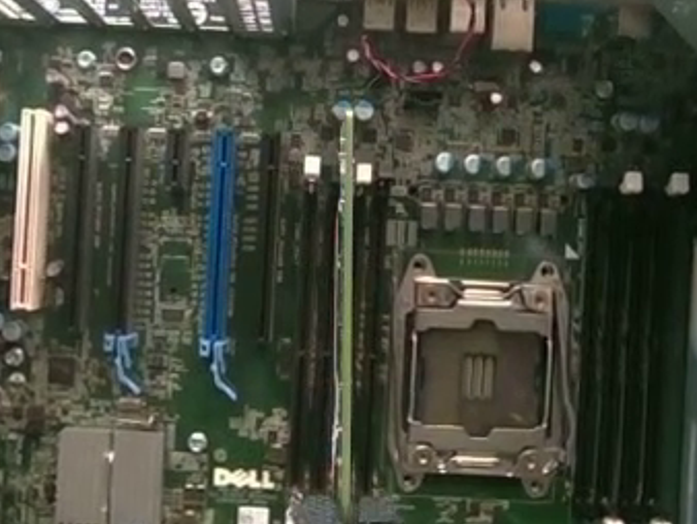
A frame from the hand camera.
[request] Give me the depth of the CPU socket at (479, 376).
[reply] 36.0 centimetres
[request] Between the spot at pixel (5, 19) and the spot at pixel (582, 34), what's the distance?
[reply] 25.2 centimetres
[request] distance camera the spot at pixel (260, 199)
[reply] 35.0 centimetres
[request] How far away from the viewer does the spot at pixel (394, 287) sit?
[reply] 35.7 centimetres
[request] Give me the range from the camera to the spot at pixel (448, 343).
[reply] 35.9 centimetres
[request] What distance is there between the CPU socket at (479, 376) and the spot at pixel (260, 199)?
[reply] 12.2 centimetres
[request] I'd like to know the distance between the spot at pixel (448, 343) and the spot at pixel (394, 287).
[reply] 3.4 centimetres
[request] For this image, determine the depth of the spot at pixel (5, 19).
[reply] 33.7 centimetres
